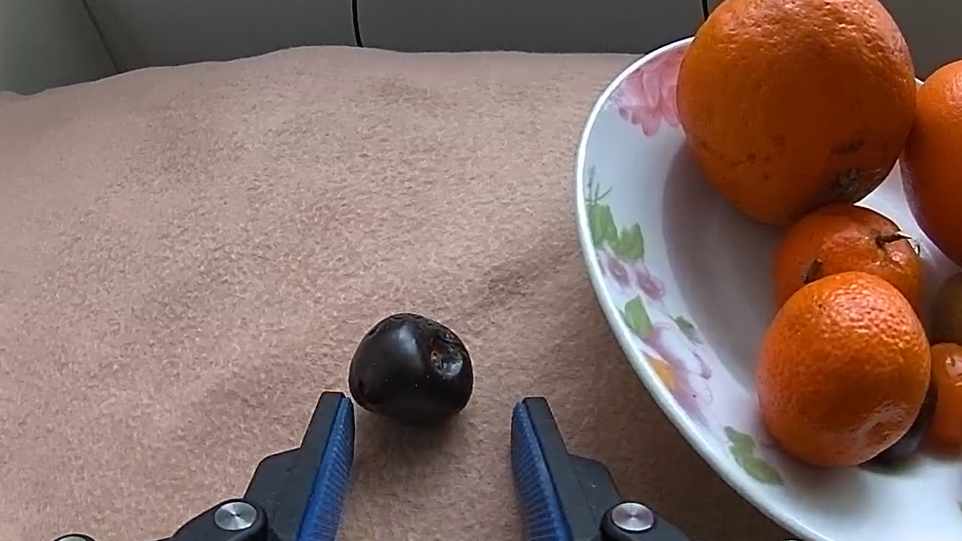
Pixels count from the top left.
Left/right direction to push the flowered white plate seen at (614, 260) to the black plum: left.
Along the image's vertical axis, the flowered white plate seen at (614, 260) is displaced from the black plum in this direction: up.
